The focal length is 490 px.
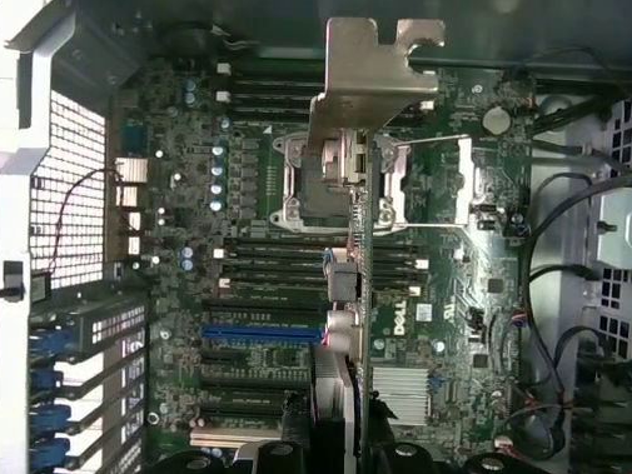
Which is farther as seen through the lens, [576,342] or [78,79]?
[576,342]

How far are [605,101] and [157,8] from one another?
1.067 ft

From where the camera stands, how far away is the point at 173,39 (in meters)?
0.34

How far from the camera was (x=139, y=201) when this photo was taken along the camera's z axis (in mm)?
351

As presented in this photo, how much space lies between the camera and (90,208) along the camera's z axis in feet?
1.05

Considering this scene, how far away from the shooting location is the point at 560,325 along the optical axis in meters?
0.38

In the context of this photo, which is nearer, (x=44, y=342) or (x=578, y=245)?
(x=44, y=342)

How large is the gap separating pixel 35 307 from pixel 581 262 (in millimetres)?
376

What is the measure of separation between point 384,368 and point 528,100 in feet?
0.73

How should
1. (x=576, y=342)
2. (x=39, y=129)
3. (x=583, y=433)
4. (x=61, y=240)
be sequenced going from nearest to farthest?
1. (x=39, y=129)
2. (x=61, y=240)
3. (x=583, y=433)
4. (x=576, y=342)

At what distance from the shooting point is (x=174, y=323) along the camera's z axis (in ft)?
1.24

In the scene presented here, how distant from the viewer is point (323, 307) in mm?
370

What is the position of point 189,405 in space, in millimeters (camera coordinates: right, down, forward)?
(-99, 132, 377)

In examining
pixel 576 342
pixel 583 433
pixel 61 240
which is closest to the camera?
pixel 61 240

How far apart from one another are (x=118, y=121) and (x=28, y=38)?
0.12 meters

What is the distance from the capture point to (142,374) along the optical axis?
36.8 centimetres

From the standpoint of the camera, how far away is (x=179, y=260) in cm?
37.6

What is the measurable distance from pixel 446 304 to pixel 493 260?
49mm

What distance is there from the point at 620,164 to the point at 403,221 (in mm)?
161

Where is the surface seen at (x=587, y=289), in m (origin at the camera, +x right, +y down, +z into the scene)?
(0.213, 0.041, 0.383)

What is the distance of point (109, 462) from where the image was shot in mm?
311

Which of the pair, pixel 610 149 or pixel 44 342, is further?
pixel 610 149

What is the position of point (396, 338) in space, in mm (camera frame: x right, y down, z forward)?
(61, 77, 373)
